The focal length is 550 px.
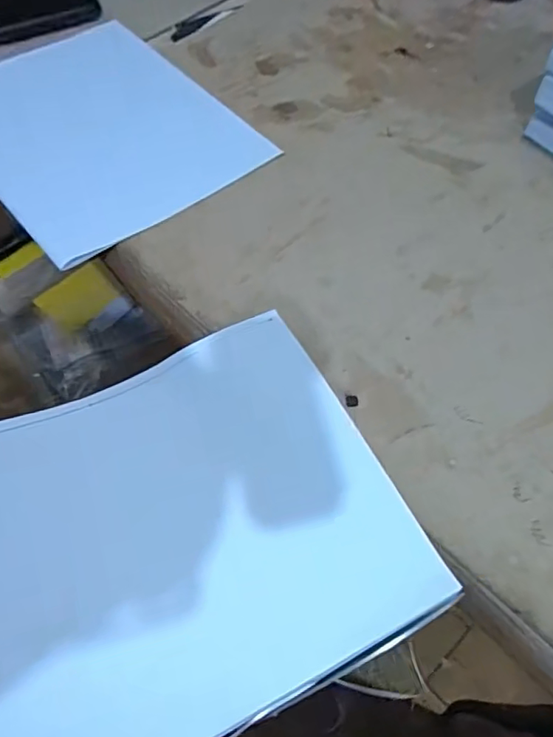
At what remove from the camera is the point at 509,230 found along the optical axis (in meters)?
0.435

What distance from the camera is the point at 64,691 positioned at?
25.5 centimetres

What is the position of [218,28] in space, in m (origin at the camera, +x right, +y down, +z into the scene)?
(-0.058, -0.334, 0.587)

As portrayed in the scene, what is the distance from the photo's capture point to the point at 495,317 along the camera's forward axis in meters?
0.393

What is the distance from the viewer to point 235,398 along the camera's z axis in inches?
13.74

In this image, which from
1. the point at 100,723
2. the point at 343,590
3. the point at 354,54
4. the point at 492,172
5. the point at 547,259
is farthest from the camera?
the point at 354,54

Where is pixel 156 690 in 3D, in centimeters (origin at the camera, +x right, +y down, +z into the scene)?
(-6.1, 16.3, 26.0)

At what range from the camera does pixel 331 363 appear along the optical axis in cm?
37.8

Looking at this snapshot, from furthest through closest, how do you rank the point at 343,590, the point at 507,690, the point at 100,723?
1. the point at 507,690
2. the point at 343,590
3. the point at 100,723

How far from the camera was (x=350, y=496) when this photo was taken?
1.039ft

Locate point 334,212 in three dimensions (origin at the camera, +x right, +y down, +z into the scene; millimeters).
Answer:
(47, -121, 451)

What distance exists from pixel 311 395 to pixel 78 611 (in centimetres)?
18.4

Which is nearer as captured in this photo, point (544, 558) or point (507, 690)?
point (544, 558)

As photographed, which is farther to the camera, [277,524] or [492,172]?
[492,172]

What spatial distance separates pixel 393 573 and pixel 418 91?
44.6 cm

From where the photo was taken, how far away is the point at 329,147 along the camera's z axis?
0.490 m

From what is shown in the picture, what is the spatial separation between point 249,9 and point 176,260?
0.333 meters

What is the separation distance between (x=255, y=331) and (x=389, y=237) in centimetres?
13.8

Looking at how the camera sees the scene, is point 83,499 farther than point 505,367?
No

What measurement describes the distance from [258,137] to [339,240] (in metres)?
0.131

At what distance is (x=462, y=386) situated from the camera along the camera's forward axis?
36.5 cm

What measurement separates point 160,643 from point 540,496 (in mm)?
236

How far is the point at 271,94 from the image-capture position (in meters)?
0.532
